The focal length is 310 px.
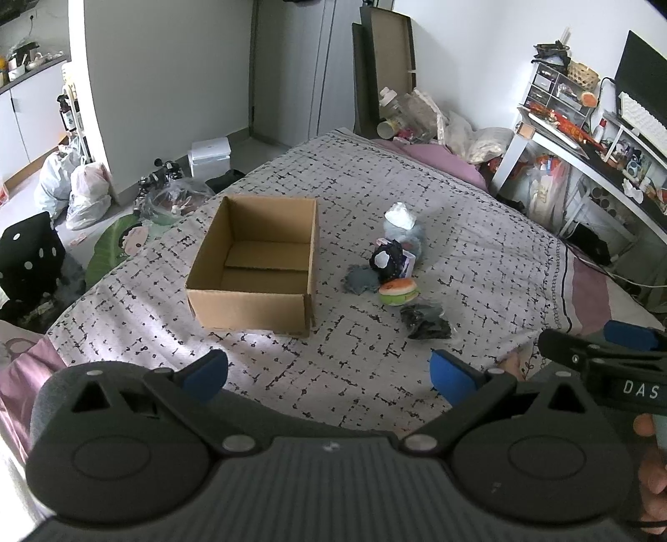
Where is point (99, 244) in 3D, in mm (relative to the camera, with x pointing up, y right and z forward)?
(137, -939, 1003)

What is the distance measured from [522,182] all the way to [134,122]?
5.202 ft

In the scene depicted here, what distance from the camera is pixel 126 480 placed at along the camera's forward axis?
40 millimetres

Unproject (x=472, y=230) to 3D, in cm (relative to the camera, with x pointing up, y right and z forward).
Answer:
(9.9, 29.3, 58.5)

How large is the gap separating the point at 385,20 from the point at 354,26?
0.16 metres

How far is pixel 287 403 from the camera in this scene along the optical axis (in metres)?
0.34

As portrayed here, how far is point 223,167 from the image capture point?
128.6cm

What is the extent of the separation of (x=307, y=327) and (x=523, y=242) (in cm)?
52.6

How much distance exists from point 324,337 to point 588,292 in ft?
1.99

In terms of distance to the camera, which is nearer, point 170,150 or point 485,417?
point 485,417

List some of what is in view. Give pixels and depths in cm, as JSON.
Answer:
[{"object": "cardboard box", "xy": [254, 267], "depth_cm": 46.7}]

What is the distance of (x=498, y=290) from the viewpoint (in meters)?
0.48

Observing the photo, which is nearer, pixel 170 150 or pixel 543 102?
pixel 543 102

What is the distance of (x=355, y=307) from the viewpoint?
0.43m

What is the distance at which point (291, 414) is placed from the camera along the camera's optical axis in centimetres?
32.7

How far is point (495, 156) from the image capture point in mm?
780

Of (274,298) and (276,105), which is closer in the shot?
(274,298)

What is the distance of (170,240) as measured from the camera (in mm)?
481
